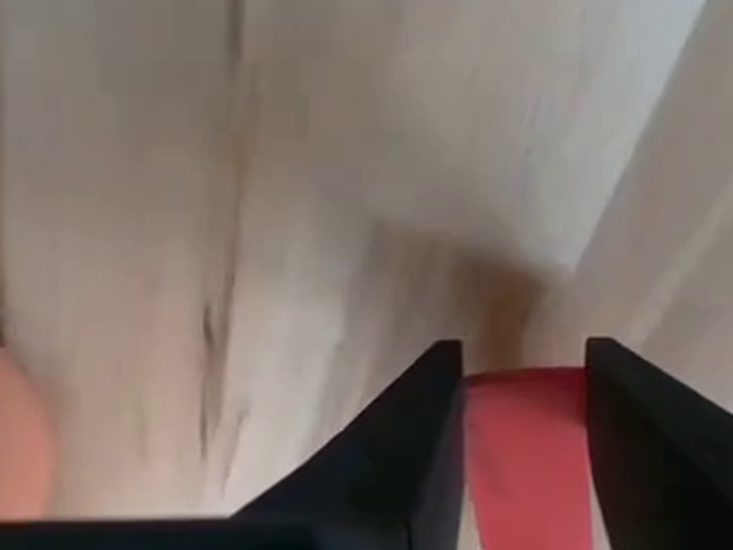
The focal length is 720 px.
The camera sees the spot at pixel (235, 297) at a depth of 0.121 m.
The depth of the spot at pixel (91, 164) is 0.111 m.
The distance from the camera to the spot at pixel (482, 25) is 0.090 m.
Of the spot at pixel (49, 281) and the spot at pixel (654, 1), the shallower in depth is the spot at pixel (654, 1).
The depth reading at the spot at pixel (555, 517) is 0.110 m.
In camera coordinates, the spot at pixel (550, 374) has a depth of 0.102 m.
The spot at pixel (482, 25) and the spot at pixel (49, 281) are 0.082 m apart.
